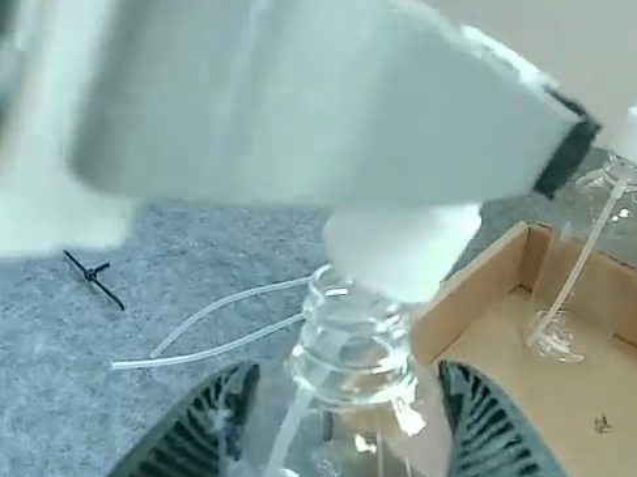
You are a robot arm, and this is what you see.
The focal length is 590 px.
1. Looking at this photo, what's the depth of point (455, 221), in cm? Reply in plain English.
Point (455, 221) appears at a camera distance of 9.1 centimetres.
2. Between point (105, 327) and point (372, 349), which is nearer the lens? Reply in plain English.
Looking at point (372, 349) and point (105, 327), the camera sits closer to point (372, 349).
3. What is the distance between the camera and point (38, 456), in cm? Reply in plain English.
The camera depth at point (38, 456) is 24.2 centimetres.
